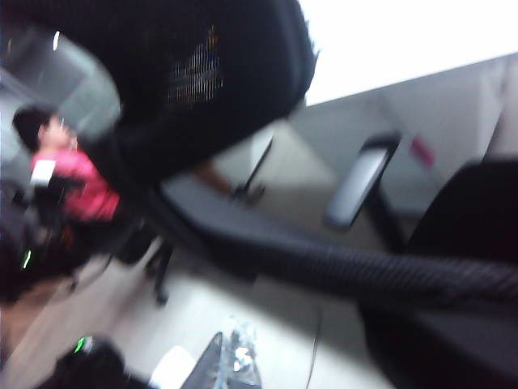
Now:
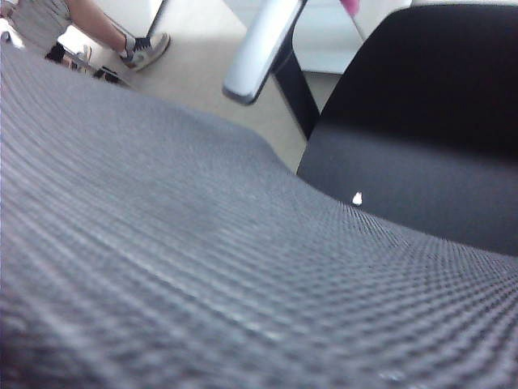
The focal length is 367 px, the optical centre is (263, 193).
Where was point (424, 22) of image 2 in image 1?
[493, 171]
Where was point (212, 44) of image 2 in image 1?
[301, 188]
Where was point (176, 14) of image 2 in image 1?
[272, 165]
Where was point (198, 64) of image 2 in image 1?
[288, 204]
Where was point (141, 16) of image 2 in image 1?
[243, 167]
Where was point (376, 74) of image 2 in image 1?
[455, 212]
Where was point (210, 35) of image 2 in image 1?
[300, 181]
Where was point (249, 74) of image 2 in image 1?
[344, 208]
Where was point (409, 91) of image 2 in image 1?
[487, 227]
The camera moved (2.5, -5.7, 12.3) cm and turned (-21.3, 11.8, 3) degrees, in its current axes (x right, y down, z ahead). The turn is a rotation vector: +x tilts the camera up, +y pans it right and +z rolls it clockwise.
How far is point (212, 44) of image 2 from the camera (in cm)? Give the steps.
Same point in image 1: (301, 188)
Lens distortion: small
Corrected for the turn = (301, 188) rotated by (21.3, -11.8, -3) degrees = (220, 44)
Shift in x = 220 − 212 = 8 px, too small to triangulate
Depth ≈ 178.3 cm
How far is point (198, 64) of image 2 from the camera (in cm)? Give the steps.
Same point in image 1: (288, 204)
Lens distortion: small
Corrected for the turn = (288, 204) rotated by (21.3, -11.8, -3) degrees = (207, 62)
Shift in x = 207 − 198 = 9 px, too small to triangulate
Depth ≈ 179.2 cm
